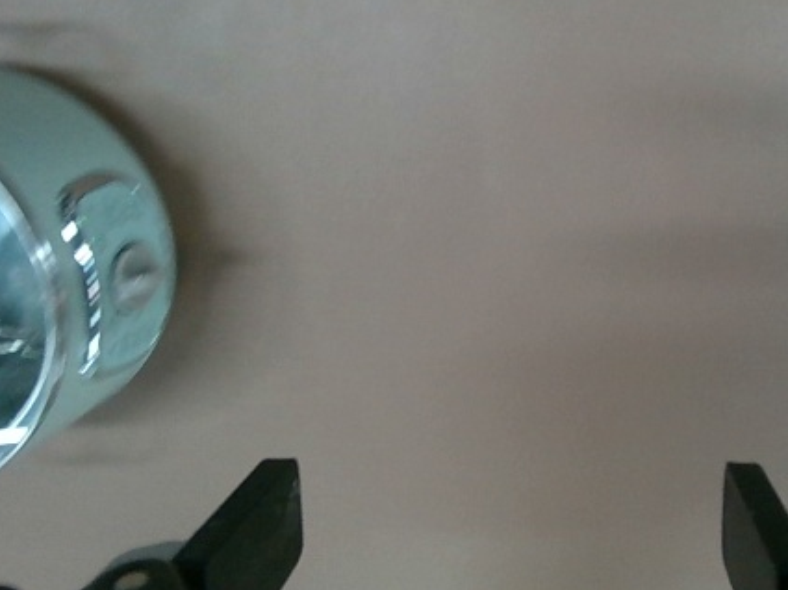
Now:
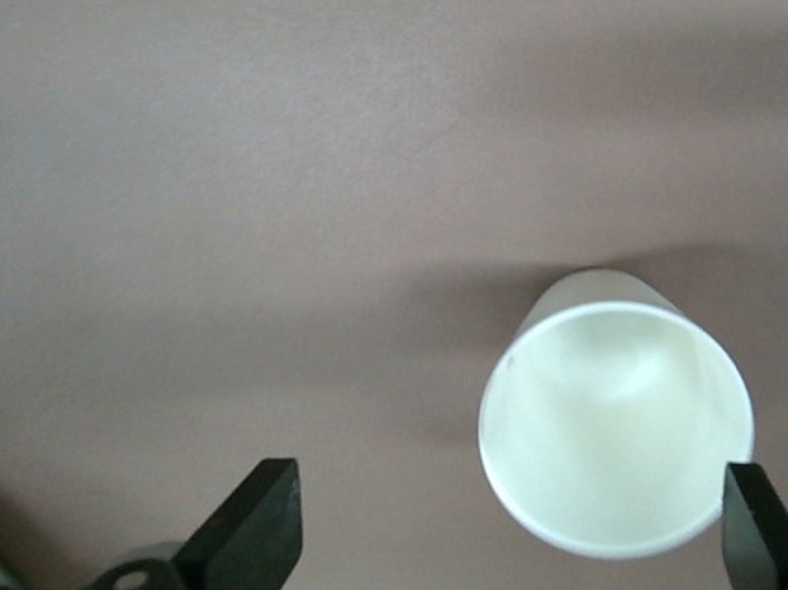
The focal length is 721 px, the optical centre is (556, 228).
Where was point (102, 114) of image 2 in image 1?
out of view
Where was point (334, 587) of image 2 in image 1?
[329, 184]
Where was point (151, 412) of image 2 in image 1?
[223, 64]
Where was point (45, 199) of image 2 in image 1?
out of view
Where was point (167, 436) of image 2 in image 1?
[232, 80]
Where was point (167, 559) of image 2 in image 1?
on the gripper
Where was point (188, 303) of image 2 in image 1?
out of view
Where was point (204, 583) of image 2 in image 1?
on the gripper
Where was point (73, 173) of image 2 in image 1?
out of view
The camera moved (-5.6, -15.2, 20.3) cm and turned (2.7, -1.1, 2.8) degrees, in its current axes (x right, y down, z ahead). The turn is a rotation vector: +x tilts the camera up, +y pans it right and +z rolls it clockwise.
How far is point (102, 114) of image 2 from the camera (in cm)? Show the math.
Match in image 1: out of view, so can't triangulate
Depth ≈ 26.8 cm
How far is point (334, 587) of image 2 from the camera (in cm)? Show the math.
Match in image 1: (329, 184)
Lens distortion: small
With the camera's turn undone = (329, 184) rotated by (-2.7, 1.1, -2.8) degrees = (343, 229)
Disparity in y = 229 − 587 = -358 px
Pixels from centre = 229 − 228 = 1 px
Depth = (focal length × move down − pixels from centre × move ahead) / disparity = (721 × (-15.2) − 1 × 20.3) / (-358) = (-10959.2 − 20.3) / (-358) = -10979.5 / (-358) = 30.7 cm
